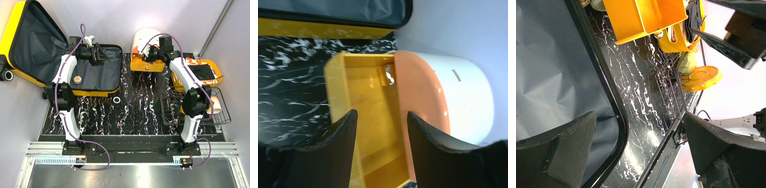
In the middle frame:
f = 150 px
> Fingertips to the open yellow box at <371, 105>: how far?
0.165 meters
